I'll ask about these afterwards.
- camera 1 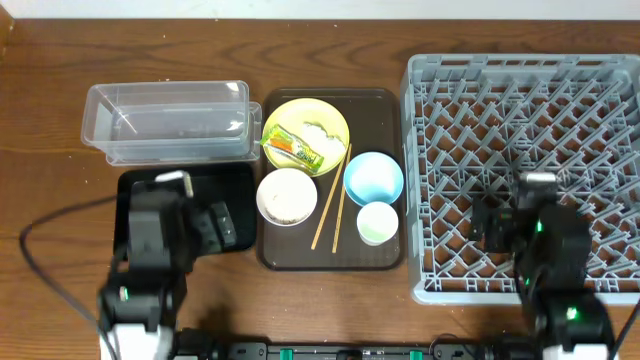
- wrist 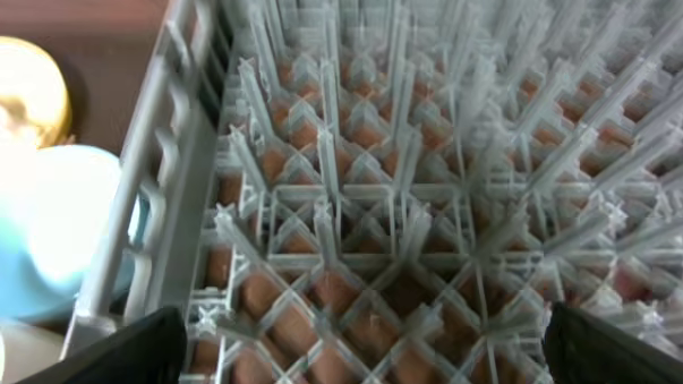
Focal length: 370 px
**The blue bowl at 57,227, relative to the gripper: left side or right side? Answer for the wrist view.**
left

